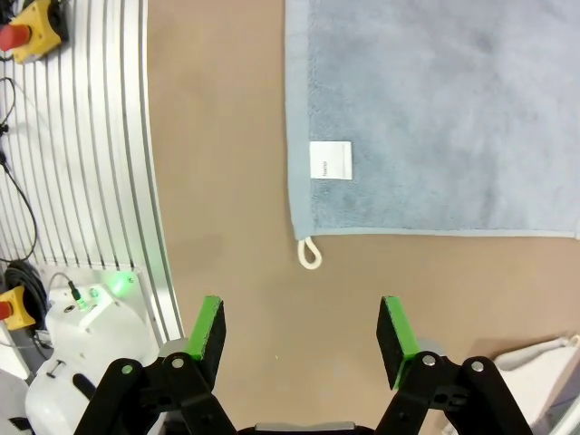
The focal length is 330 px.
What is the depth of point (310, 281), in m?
0.307
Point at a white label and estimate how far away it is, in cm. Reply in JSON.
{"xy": [331, 160], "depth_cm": 26.4}
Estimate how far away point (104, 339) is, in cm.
42.0
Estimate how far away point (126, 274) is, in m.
0.472
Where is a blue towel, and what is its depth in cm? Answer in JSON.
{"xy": [435, 109], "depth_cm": 24.2}
